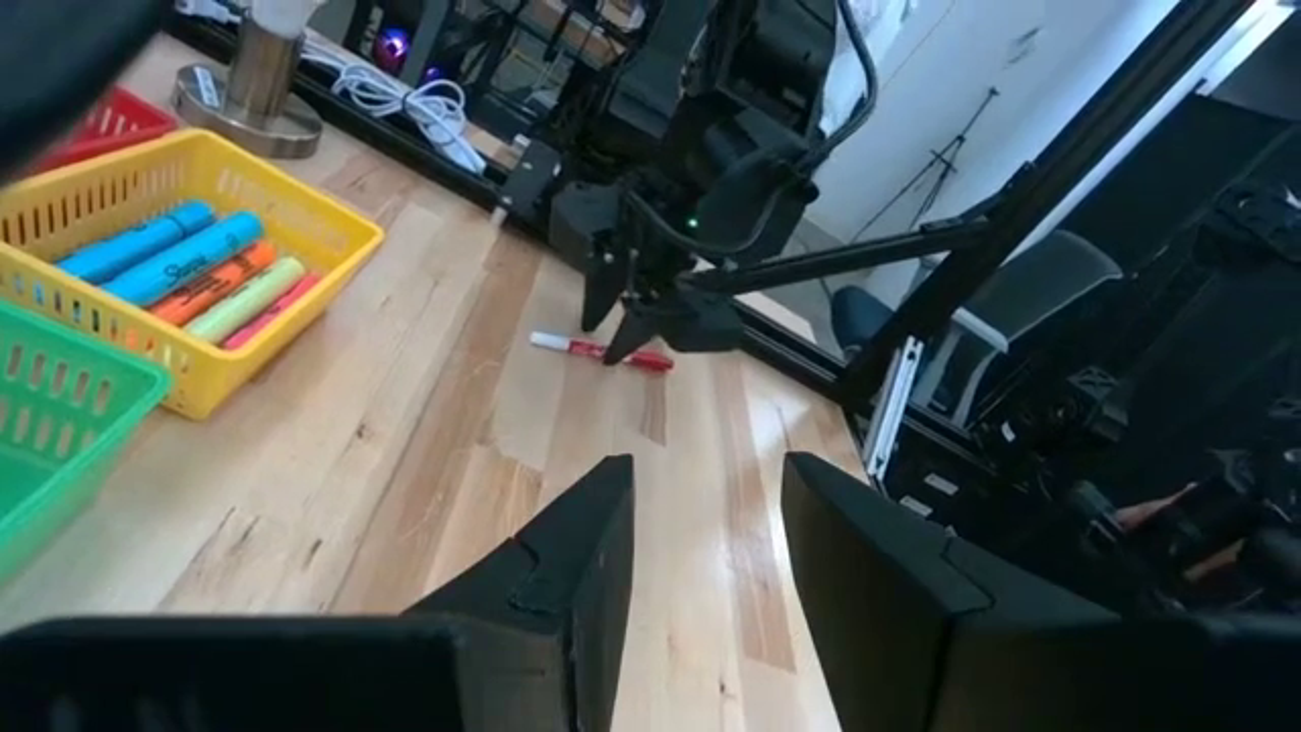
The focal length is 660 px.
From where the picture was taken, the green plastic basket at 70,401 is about 24 centimeters away.
